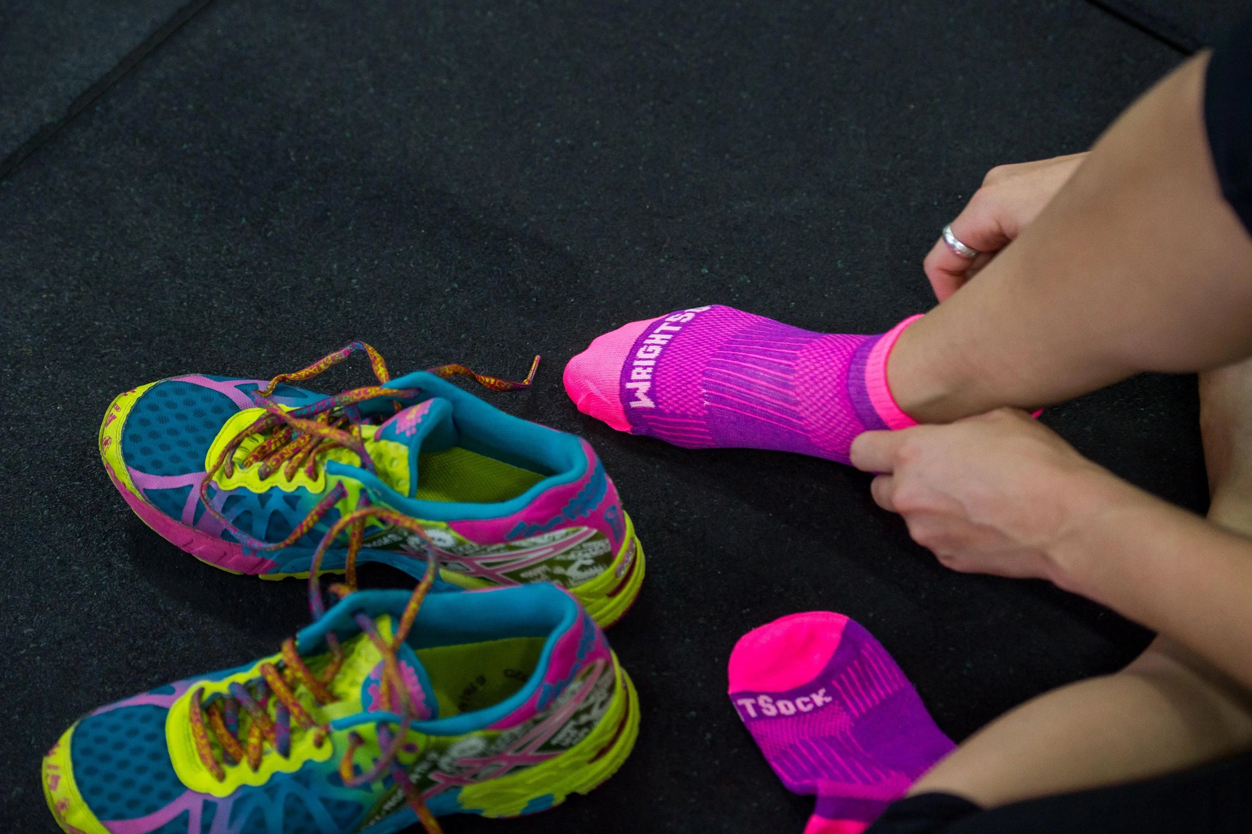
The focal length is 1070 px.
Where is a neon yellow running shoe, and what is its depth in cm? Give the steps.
Location: (362, 459)
Opposite edges: (99, 436), (633, 526)
Size in the image = √((633 − 99)² + (526 − 436)²) = 542 px
Real size ≈ 26.2 cm
Depth = focal length × real size ÷ size in the image = 1070 × 26.2 ÷ 542 = 51.7 cm
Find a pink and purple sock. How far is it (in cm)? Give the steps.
Location: (737, 382)
Opposite edges: (565, 372), (890, 392)
Size in the image = √((890 − 565)² + (392 − 372)²) = 326 px
Real size ≈ 16.9 cm
Depth = focal length × real size ÷ size in the image = 1070 × 16.9 ÷ 326 = 55.5 cm
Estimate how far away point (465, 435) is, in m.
0.514
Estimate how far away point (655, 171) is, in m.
0.679
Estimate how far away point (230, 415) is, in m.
0.554
